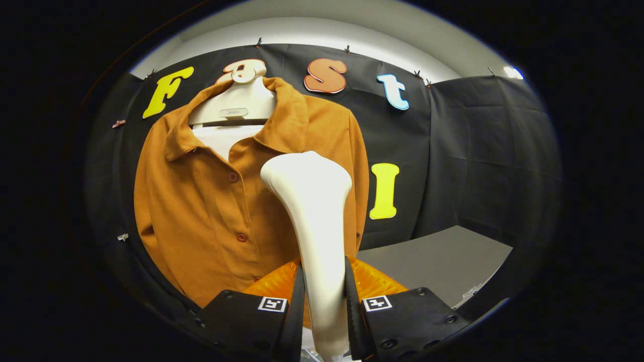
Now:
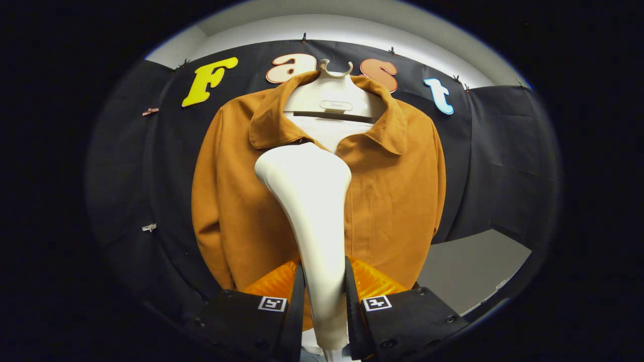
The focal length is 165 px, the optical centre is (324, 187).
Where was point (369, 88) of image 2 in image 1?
[274, 89]
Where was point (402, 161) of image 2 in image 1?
hidden
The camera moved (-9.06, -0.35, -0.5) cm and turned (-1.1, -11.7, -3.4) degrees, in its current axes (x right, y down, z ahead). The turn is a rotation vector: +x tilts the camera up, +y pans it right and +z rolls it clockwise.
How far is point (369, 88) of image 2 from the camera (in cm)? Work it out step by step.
In image 1: (274, 89)
Lens distortion: too large to triangulate
Depth ≈ 20.0 cm
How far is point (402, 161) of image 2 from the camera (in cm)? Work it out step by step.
In image 1: hidden, so can't triangulate
Depth ≈ 21.3 cm
